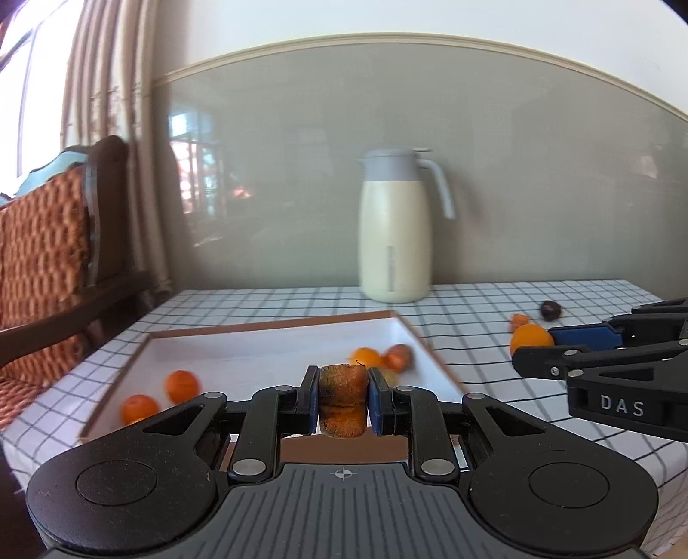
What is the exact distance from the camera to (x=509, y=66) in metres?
0.530

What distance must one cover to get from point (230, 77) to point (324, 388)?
0.765 meters

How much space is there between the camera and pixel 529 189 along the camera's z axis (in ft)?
2.041

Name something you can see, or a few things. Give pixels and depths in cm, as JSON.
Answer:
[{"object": "white tray", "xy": [266, 328], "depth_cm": 40.2}, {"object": "reddish fruit", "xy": [400, 356], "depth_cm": 35.3}, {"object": "wrinkled brown-orange fruit", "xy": [343, 400], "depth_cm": 11.7}]

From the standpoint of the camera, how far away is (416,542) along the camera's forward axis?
41mm

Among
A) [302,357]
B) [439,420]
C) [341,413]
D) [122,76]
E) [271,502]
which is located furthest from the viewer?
[122,76]

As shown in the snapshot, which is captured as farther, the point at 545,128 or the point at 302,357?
the point at 545,128

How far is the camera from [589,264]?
0.658 meters

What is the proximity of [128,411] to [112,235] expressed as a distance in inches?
21.01

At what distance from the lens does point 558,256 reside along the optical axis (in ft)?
2.170

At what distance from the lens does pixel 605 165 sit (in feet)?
1.879

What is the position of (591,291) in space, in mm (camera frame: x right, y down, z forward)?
(556, -13, 570)

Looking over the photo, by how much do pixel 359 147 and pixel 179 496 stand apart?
2.247 ft

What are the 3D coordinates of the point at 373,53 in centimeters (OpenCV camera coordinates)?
(6.2, -53.1, 55.5)

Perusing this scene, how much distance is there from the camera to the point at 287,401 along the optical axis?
0.329 ft

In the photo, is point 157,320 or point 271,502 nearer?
point 271,502

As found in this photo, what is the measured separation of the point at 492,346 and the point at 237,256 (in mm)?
580

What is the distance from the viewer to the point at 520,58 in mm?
517
